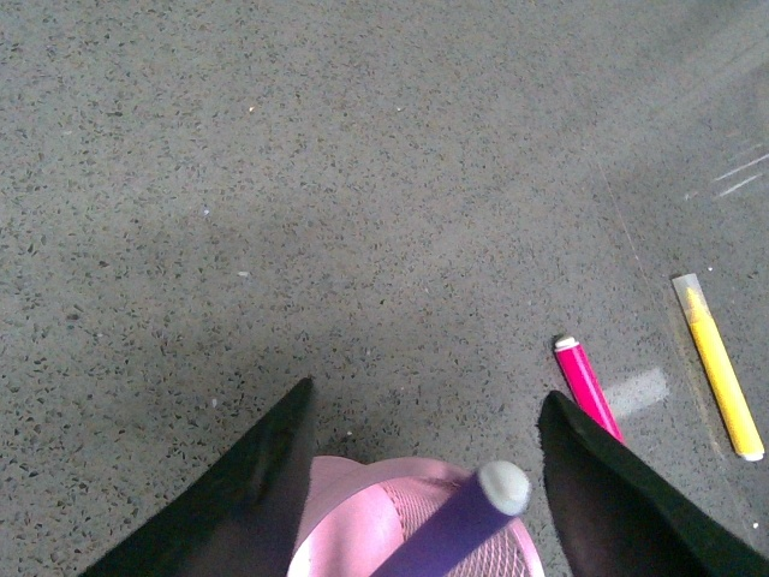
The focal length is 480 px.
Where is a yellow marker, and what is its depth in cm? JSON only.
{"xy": [722, 378], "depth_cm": 31.5}
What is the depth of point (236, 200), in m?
0.24
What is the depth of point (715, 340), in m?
0.32
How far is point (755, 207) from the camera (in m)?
0.41
